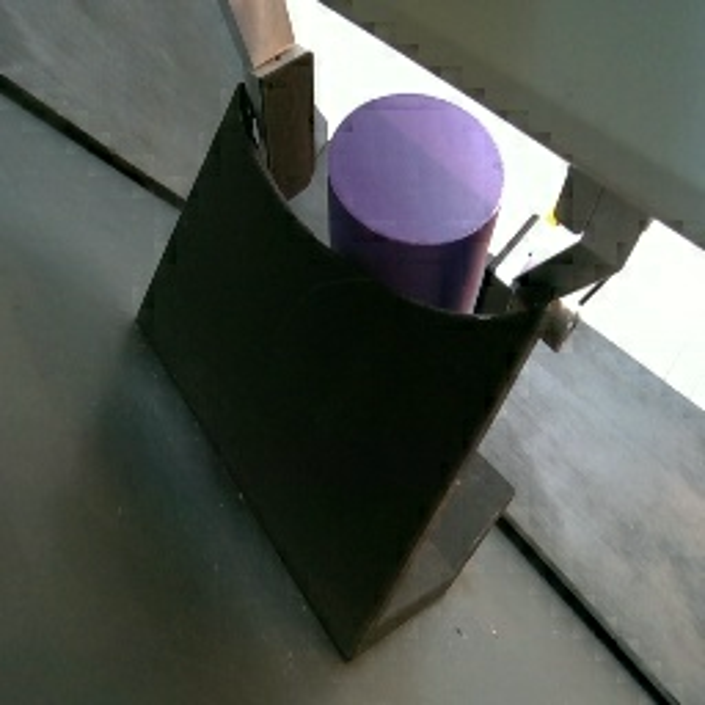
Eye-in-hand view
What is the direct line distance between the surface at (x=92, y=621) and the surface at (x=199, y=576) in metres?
0.024 meters
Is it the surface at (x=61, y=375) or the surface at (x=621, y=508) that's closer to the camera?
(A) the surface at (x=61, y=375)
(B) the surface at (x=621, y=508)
A
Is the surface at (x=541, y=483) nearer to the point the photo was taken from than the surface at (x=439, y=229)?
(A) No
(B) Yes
A
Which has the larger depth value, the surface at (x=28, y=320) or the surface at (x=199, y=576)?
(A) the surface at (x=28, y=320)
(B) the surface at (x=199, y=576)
A
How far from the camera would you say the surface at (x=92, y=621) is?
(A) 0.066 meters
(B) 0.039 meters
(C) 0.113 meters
A
